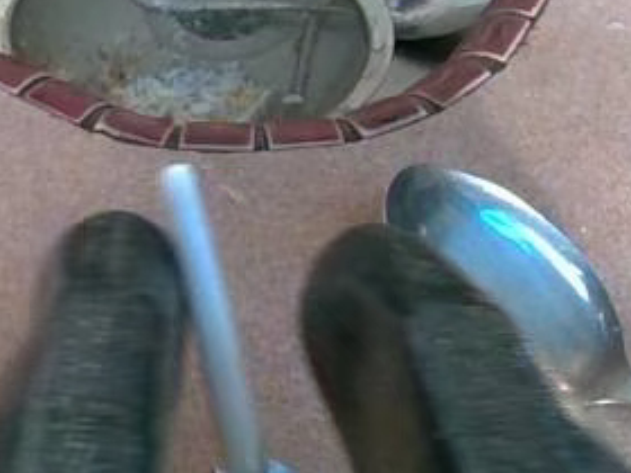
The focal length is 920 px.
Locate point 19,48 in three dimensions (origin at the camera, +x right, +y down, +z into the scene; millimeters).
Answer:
(-127, -81, 375)

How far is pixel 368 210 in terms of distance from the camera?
0.683 ft

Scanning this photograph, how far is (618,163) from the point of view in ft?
0.727

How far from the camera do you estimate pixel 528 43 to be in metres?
0.242

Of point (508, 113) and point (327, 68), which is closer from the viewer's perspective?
point (508, 113)

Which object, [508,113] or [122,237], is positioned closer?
[122,237]

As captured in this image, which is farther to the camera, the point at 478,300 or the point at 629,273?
the point at 629,273

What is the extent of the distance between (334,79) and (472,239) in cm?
27.0

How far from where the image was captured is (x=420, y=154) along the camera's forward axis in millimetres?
218

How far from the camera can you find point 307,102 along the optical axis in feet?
1.434

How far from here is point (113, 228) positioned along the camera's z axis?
0.087 metres

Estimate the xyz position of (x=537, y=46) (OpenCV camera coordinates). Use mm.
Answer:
(56, -49, 241)

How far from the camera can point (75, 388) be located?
6.4cm

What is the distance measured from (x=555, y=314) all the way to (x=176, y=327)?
114mm

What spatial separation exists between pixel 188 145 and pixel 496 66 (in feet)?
0.267

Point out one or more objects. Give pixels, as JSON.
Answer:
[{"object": "white handle", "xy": [219, 370]}]

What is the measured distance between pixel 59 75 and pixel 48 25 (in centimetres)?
2.4

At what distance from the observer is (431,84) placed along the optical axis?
0.764 feet
